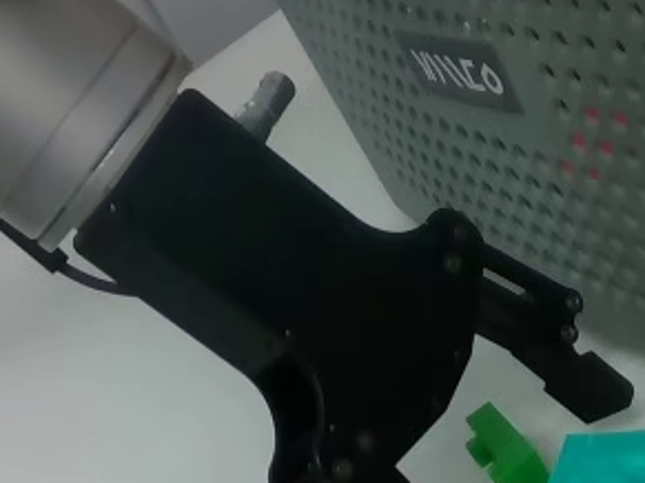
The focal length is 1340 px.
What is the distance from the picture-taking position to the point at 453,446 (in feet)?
1.359

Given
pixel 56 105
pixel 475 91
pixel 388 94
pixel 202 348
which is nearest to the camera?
pixel 56 105

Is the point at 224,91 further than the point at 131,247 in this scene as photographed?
Yes

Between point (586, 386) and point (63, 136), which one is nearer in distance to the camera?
point (63, 136)

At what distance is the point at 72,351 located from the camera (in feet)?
1.927

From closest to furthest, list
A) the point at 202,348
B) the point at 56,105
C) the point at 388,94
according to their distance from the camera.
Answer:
the point at 56,105 → the point at 388,94 → the point at 202,348

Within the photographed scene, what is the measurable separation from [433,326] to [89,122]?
0.088 metres

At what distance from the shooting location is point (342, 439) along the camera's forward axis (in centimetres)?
29.5

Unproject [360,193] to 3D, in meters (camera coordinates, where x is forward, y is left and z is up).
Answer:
(0.573, -0.016, 0.020)

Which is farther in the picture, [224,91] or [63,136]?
[224,91]

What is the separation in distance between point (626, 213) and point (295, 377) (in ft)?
0.327

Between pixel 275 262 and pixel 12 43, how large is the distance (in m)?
0.070

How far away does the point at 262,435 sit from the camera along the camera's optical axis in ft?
1.535

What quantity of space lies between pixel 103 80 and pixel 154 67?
0.012 metres

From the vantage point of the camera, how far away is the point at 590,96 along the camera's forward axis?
0.320 metres

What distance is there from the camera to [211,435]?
48.3 centimetres

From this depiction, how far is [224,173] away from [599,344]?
170 mm

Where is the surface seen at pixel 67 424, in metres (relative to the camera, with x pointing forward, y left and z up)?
(0.540, 0.102, -0.074)

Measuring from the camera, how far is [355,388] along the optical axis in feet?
0.975

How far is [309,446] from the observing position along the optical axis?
0.300m

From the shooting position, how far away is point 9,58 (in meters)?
0.275

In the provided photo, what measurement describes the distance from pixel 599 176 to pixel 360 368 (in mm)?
88

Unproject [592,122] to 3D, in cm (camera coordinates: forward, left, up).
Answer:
(32.7, -6.5, 2.9)
